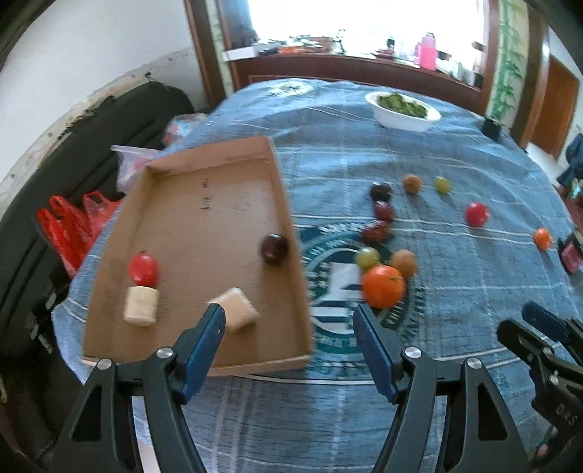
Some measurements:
(1) Can you tell how far the spot at (174, 331) is from the camera?
Solution: 6.6 inches
(2) How far off is the spot at (211, 177) from the spot at (466, 248)?
Solution: 13.3 inches
(3) Along the viewing direction, how far away is the spot at (223, 167)?
Solution: 12.4 inches
(4) what is distance between the spot at (241, 404) and the spot at (223, 167)
Solution: 11.7 inches
(5) Measured from the camera, is the spot at (352, 79) farther than the spot at (466, 248)?
Solution: yes
